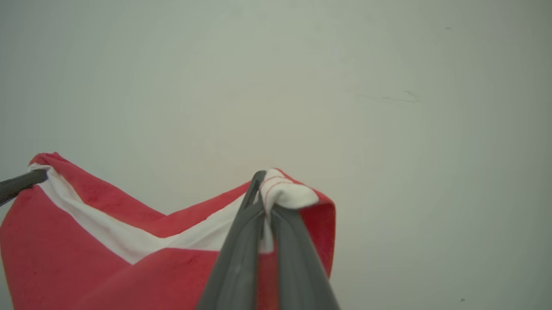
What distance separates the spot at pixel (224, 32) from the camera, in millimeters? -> 423mm
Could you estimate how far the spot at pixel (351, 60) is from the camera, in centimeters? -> 37.6cm
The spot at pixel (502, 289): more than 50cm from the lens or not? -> no
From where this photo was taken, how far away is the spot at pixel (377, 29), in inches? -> 14.4in
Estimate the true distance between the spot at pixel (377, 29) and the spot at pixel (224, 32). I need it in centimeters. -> 29.3cm
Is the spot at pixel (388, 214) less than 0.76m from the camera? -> yes
